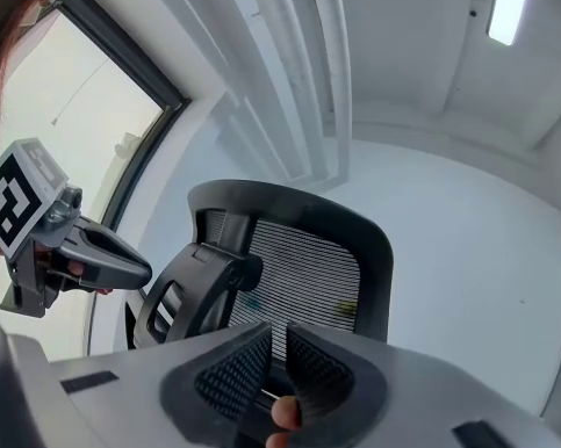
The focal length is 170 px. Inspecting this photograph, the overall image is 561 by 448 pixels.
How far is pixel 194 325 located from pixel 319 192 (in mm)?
1404

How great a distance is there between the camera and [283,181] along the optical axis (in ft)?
4.636

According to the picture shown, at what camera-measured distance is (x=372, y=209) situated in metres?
1.254

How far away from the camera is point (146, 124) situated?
0.732 metres

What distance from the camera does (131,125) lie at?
0.671 meters

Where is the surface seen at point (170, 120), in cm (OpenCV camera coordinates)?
(-56.5, -54.8, 75.8)

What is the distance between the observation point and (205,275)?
5.56 inches

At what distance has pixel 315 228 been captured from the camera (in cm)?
13.8

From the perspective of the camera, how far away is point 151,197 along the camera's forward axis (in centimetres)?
59.0

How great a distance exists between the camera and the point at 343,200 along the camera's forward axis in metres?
1.347

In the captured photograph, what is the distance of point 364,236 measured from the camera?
13.5cm

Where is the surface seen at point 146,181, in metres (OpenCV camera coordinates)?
(-0.575, -0.192, 0.647)

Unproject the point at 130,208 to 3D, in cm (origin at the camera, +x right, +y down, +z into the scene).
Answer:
(-64.1, -7.8, 62.0)
